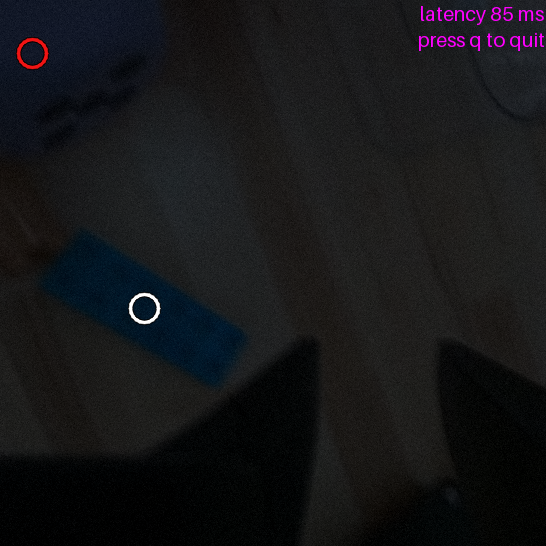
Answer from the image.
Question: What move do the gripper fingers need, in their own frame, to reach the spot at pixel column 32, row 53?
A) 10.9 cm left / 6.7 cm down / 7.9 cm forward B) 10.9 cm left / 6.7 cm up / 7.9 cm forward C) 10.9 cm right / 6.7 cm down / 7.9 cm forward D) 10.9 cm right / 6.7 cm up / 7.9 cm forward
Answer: B

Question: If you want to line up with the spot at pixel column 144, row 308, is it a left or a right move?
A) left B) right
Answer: A

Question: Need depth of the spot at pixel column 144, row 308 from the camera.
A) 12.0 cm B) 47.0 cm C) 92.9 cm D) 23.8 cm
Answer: D

